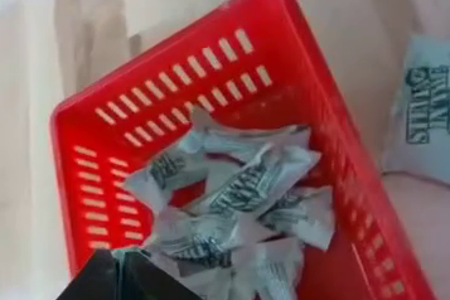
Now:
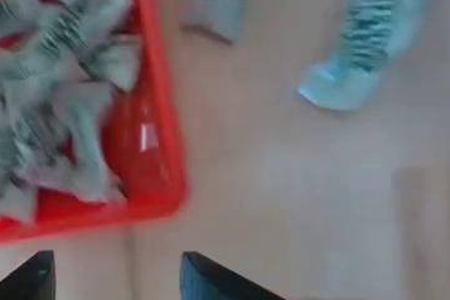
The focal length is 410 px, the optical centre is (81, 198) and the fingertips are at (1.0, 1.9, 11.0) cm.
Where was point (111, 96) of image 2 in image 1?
[303, 254]
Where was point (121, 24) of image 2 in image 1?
[306, 178]
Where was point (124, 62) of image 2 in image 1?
[314, 216]
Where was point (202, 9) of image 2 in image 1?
[411, 155]
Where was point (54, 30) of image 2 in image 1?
[230, 191]
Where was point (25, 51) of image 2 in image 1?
[198, 212]
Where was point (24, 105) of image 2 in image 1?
[202, 272]
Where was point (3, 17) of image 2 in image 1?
[169, 176]
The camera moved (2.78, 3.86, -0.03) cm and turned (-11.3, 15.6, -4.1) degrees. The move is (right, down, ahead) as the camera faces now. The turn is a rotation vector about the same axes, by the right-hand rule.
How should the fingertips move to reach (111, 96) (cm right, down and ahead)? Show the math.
Same point in image 1: (303, 254)
Lens distortion: small
Without the rotation = (303, 254) rotated by (11.3, -15.6, 4.1) degrees = (172, 181)
Parallax in y = 181 − 96 = 85 px
Pixels from centre = 181 − 198 = -17 px
Depth = (focal length × move down − pixels from centre × move ahead) ÷ parallax = (410 × 3.86 − (-17) × (-0.03)) ÷ 85 = (1582.6 − 0.51) ÷ 85 = 1582.09 ÷ 85 = 18.6 cm
Right of the camera = (x − centre x) × depth ÷ focal length = (111 − 81) × 18.6 ÷ 410 = 1.4 cm
Down from the camera = (y − centre y) × depth ÷ focal length = (96 − 198) × 18.6 ÷ 410 = -4.6 cm
From the fingertips = (right, down, depth) − fingertips = (1.4, -4.6, 18.6) − (1.0, 1.9, 11.0) = (0.4, -6.5, 7.6) cm
Is that point where the fingertips would close? no
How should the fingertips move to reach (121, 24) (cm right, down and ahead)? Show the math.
Same point in image 1: (306, 178)
Lens distortion: small
Without the rotation = (306, 178) rotated by (11.3, -15.6, 4.1) degrees = (184, 112)
Parallax in y = 112 − 24 = 88 px
Pixels from centre = 112 − 198 = -86 px
Depth = (focal length × move down − pixels from centre × move ahead) ÷ parallax = (410 × 3.86 − (-86) × (-0.03)) ÷ 88 = (1582.6 − 2.58) ÷ 88 = 1580.02 ÷ 88 = 18.0 cm
Right of the camera = (x − centre x) × depth ÷ focal length = (121 − 81) × 18.0 ÷ 410 = 1.8 cm
Down from the camera = (y − centre y) × depth ÷ focal length = (24 − 198) × 18.0 ÷ 410 = -7.6 cm
From the fingertips = (right, down, depth) − fingertips = (1.8, -7.6, 18.0) − (1.0, 1.9, 11.0) = (0.8, -9.5, 7.0) cm
Is that point where the fingertips would close? no
